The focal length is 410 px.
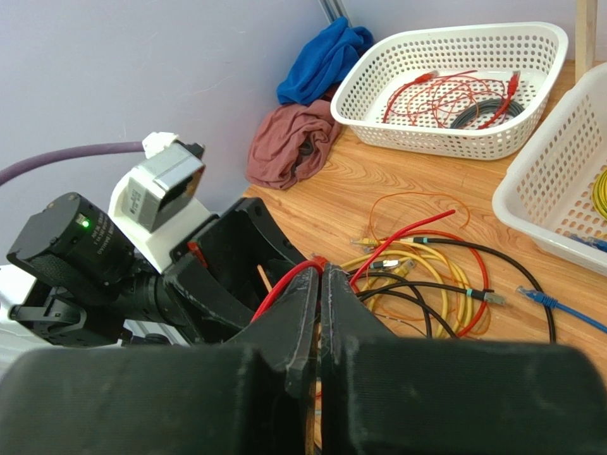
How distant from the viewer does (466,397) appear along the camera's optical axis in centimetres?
3.1

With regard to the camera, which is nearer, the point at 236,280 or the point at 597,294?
the point at 236,280

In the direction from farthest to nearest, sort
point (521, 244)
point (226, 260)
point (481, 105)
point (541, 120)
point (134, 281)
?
point (481, 105) → point (541, 120) → point (521, 244) → point (134, 281) → point (226, 260)

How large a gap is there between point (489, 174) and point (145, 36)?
606 mm

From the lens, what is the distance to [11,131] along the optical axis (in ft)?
2.064

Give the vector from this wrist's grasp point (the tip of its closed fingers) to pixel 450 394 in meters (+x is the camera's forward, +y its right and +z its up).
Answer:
(-0.118, 0.006, 0.004)

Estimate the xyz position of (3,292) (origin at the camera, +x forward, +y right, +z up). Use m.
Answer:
(0.353, -0.255, -0.055)

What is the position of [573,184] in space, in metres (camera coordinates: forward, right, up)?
(0.508, 0.349, 0.055)

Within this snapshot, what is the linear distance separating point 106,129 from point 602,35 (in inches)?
31.55

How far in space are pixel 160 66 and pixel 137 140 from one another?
13.7 cm

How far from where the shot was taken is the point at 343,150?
0.789 m

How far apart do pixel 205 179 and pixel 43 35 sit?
1.174ft

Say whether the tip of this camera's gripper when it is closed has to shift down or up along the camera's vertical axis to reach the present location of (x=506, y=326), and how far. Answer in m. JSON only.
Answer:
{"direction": "down", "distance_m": 0.100}

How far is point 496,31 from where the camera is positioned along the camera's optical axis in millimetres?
648

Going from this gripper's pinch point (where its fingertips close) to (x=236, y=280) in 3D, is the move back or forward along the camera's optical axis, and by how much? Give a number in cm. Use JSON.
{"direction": "forward", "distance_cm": 13.3}

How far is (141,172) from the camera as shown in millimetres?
232

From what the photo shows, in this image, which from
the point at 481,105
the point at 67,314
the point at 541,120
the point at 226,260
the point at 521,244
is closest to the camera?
the point at 226,260

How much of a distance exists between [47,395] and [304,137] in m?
0.761

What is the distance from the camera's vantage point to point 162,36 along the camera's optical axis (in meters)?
0.712

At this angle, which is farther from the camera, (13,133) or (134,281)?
(13,133)

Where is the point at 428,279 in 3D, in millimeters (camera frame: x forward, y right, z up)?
(547, 170, -71)

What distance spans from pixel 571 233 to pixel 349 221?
1.049 feet

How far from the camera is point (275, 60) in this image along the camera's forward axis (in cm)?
86.5

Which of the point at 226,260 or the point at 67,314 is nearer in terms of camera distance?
the point at 226,260

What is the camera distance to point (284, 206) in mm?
779

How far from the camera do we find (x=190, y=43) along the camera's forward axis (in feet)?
2.443

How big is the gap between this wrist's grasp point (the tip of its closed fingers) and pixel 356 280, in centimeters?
46.0
